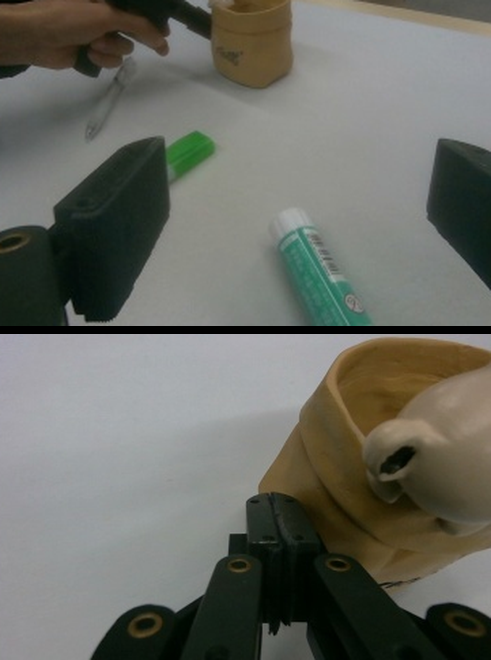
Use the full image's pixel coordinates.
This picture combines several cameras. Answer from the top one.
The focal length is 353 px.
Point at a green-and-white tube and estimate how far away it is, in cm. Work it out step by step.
Pixel: (320, 270)
Opposite edges: (293, 286), (335, 263)
Apparent span = √((335 - 293)² + (286 - 263)²) = 48 px
Actual span ≈ 2.3 cm
Distance = focal length · actual span / apparent span = 353 · 2.3 / 48 = 16.9 cm
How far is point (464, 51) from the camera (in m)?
0.378
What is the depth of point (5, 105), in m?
0.360
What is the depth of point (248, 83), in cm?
34.7
